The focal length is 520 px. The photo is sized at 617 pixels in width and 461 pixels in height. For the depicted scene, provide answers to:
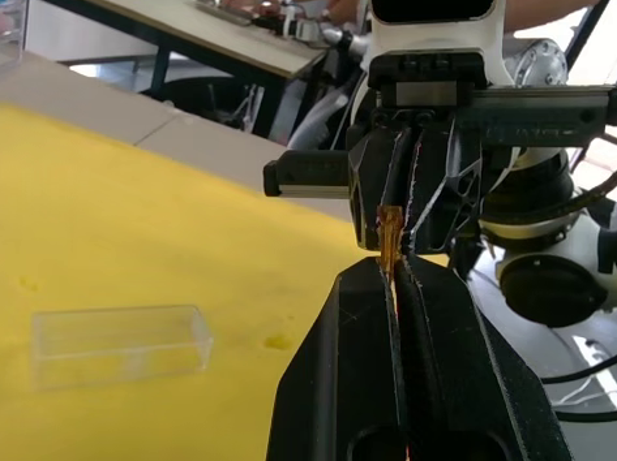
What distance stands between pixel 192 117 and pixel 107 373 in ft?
1.68

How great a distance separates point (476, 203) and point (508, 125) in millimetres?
27

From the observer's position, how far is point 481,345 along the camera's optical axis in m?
0.07

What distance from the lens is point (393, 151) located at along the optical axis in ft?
0.45

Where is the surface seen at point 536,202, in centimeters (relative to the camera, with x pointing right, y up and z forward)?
(14.1, 1.8, 30.8)

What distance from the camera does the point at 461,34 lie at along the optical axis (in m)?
0.17

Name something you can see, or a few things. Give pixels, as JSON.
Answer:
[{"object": "clear cover", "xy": [121, 343]}]

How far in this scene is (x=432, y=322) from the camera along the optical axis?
2.76 inches

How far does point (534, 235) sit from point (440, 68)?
0.21 meters

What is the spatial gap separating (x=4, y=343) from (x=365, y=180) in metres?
0.25

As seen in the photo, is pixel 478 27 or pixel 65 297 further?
pixel 65 297

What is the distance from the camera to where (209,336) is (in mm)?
326

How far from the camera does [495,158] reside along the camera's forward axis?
0.588 feet

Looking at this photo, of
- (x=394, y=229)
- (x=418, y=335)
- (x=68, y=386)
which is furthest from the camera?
(x=68, y=386)

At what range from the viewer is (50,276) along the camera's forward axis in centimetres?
34.2

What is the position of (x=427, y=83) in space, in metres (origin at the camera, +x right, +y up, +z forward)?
(0.039, 0.048, 0.166)

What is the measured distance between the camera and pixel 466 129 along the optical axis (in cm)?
16.0

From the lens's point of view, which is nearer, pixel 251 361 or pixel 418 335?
pixel 418 335
